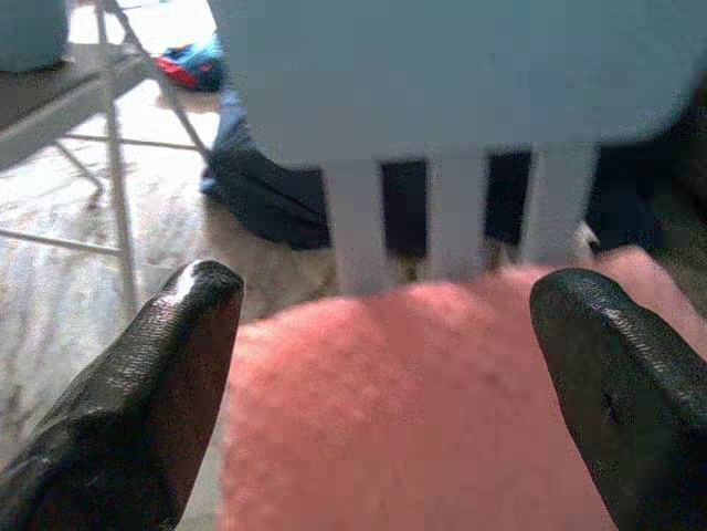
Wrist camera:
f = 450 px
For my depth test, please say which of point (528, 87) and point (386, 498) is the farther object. point (528, 87)
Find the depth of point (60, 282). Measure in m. 0.896
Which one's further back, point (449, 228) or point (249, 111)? point (449, 228)
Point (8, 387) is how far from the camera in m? 0.757
